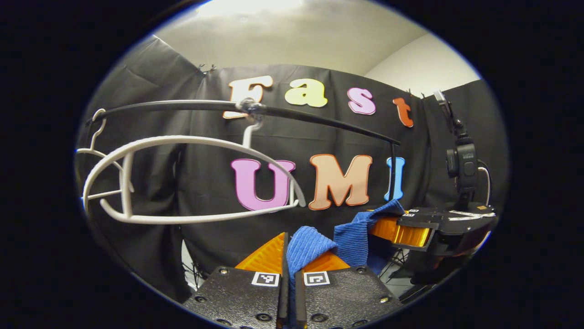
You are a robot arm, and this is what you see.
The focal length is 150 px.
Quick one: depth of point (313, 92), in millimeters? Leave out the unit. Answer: 687
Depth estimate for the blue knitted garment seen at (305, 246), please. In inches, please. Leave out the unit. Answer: 3.9
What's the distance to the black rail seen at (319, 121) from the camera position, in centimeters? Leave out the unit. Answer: 24.9
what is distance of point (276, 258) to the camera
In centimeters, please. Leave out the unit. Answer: 8.9
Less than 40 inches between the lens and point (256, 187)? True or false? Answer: True.
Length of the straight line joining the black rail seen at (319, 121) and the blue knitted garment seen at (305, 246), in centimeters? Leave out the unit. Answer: 22.5
